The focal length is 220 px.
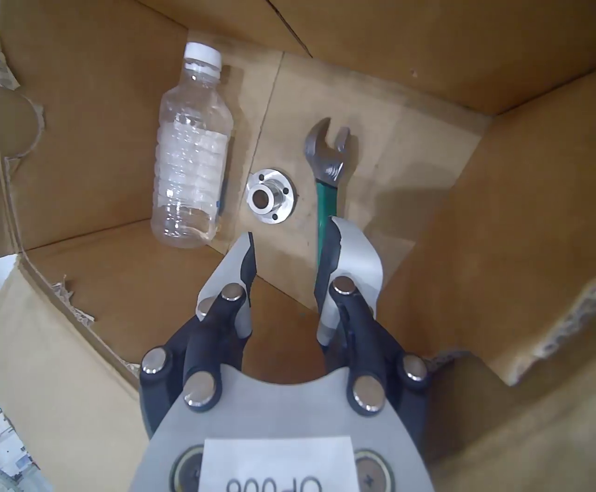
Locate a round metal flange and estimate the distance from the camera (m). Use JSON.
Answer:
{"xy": [272, 195], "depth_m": 0.210}

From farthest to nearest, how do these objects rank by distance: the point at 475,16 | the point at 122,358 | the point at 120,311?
the point at 120,311, the point at 122,358, the point at 475,16

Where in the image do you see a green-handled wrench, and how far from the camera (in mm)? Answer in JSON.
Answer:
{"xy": [326, 185], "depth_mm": 179}

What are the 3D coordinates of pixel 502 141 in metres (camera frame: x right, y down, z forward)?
(0.119, -0.055, 0.113)

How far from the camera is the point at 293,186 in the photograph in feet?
0.71

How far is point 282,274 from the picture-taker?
25.2 cm

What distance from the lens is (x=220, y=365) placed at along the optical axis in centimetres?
6.5

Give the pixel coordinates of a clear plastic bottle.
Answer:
(193, 158)

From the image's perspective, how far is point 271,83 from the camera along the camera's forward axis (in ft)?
0.64

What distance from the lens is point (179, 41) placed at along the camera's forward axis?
0.20 meters

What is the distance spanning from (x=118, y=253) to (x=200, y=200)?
9.5cm

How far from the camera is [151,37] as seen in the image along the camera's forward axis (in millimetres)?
184

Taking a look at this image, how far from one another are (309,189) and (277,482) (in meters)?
0.20

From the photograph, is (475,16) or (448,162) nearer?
(475,16)

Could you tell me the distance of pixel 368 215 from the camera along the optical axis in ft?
0.64

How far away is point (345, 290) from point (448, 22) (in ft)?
0.36

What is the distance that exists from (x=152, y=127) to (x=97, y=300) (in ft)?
0.57

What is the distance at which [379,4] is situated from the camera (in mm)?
81

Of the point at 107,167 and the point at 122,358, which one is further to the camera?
the point at 107,167

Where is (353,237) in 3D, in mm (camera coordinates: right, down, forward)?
(30, -1, 105)
